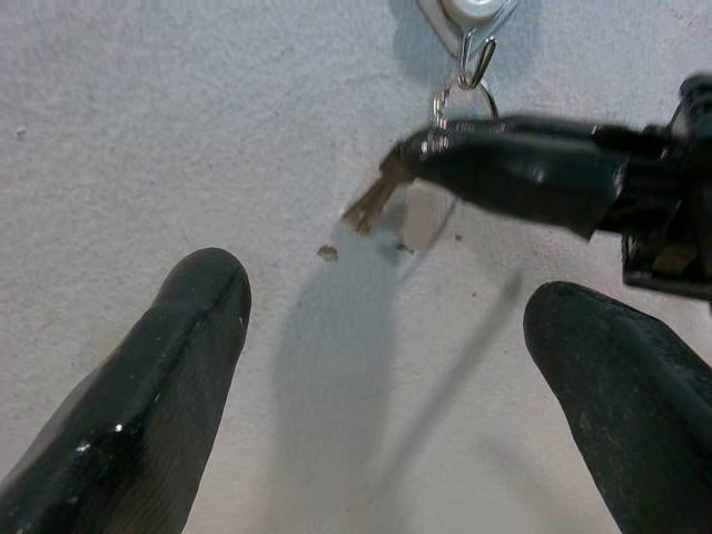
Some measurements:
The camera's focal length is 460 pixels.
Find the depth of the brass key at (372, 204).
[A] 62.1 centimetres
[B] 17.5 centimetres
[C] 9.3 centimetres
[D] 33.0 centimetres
B
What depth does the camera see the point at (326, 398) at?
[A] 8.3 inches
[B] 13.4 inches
A
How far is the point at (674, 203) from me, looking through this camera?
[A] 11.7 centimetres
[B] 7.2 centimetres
A
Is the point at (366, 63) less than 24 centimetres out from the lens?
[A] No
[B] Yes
B
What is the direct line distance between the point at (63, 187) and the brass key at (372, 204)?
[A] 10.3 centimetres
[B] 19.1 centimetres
A
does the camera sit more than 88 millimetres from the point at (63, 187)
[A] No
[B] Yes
B
